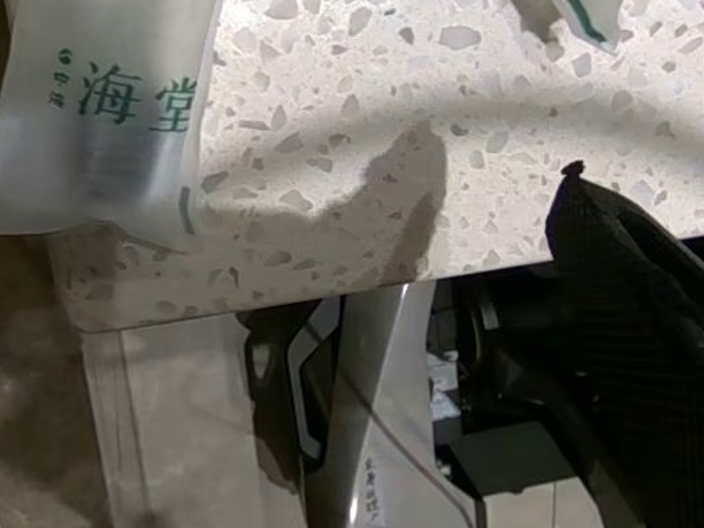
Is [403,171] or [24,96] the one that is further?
[403,171]

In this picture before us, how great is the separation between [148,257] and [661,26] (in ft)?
0.337

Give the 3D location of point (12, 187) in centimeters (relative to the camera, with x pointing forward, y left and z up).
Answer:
(14.0, 5.7, 1.3)

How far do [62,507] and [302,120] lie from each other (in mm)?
387

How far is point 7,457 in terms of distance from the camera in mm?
457

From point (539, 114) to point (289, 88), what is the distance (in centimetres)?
4.8

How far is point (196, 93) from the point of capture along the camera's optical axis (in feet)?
0.465

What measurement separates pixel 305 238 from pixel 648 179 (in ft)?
0.222

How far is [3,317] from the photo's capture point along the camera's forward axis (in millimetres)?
430

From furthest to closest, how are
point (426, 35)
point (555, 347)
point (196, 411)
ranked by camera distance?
point (196, 411)
point (555, 347)
point (426, 35)

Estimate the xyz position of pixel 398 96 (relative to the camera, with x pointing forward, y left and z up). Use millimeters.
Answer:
(165, -7, 31)

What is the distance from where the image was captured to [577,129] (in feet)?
0.581

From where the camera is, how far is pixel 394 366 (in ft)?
3.238

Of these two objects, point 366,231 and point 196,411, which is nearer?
point 366,231

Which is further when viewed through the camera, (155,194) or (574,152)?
(574,152)

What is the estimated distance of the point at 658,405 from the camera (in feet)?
0.340

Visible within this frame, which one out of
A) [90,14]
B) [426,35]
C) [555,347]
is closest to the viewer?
[90,14]

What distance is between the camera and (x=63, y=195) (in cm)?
14.3

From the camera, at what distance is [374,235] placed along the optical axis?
0.570 feet

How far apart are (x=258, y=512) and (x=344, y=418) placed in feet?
1.241

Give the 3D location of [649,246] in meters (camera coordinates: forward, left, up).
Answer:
(0.116, -0.035, 0.002)

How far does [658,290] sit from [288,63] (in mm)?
77

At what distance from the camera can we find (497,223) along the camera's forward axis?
0.591 ft
